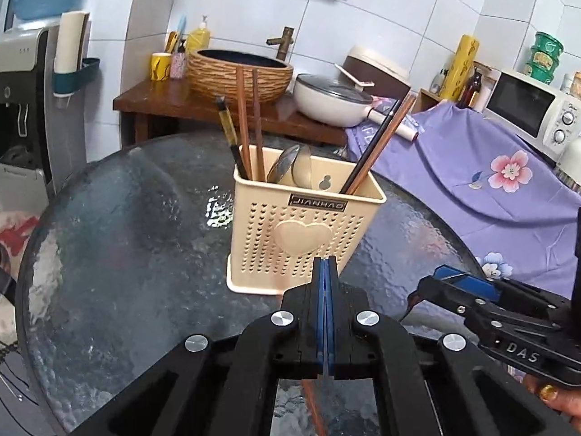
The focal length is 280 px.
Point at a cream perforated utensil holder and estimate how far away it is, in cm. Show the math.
Location: (308, 231)
Endpoints: (233, 221), (365, 230)
Size in pixels = sqrt((365 - 233)^2 + (230 - 221)^2) = 132 px
Physical size: about 13.2 cm
Depth = focal length * physical size / size in pixels = 280 * 13.2 / 132 = 28.0 cm
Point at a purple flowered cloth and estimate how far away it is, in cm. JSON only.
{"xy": [485, 177], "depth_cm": 84.5}
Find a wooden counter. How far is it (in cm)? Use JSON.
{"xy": [163, 101], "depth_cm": 72.8}
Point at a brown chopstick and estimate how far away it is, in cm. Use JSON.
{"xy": [316, 420], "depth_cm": 19.8}
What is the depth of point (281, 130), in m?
0.845
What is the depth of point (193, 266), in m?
0.311
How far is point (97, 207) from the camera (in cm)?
31.6
